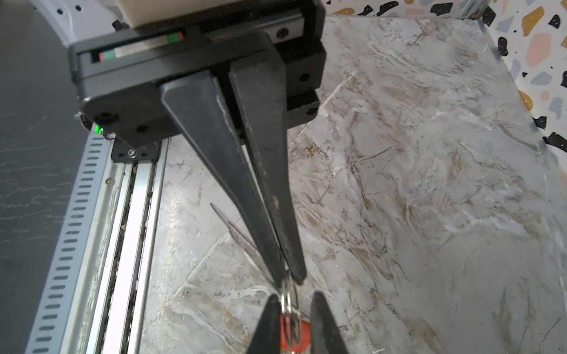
### How far away does the surface at (42, 156) sit from the point where this was shot (centimeters)?
Somewhere near 43.7 cm.

### Compared with the surface at (380, 330), is the surface at (442, 69) closer to the camera?
No.

### Distance from camera: which is greater, the surface at (354, 227) or the surface at (556, 83)?
That's the surface at (556, 83).

### What's the camera's distance to the surface at (465, 146) (centimeters)?
Around 48.4 cm.

### How far into the scene is the surface at (499, 204), counting from the camera (centimeters)?
About 44.6 cm.

### How far are the surface at (556, 83) and the surface at (499, 204) from each other (centimeters)?
roughly 28.0 cm

### Determine the distance from the surface at (42, 156) to the surface at (354, 227). Measure in centimeters.
They're about 50.8 cm apart.

